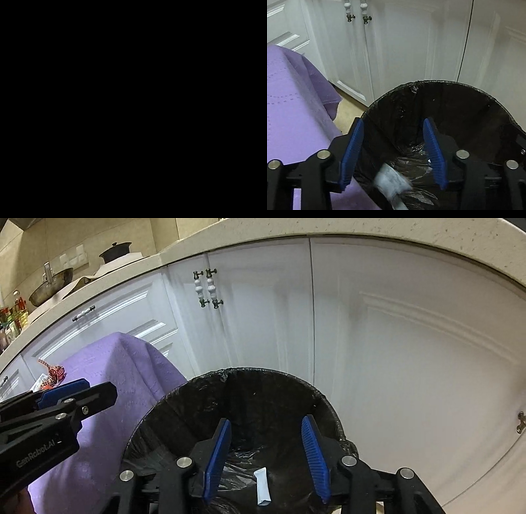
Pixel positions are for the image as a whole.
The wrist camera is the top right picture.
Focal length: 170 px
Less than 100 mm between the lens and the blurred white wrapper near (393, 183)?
Nope.

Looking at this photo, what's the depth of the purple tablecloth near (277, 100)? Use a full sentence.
The purple tablecloth near (277, 100) has a depth from the camera of 193 mm.

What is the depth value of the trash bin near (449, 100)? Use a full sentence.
From where the picture was taken, the trash bin near (449, 100) is about 334 mm away.

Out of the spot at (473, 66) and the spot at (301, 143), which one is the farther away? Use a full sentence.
Seen from the camera, of the spot at (473, 66) and the spot at (301, 143) the further one is the spot at (473, 66).

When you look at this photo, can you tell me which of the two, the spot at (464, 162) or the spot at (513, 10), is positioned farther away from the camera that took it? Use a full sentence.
Between the spot at (513, 10) and the spot at (464, 162), the one that lies farther from the camera is the spot at (513, 10).

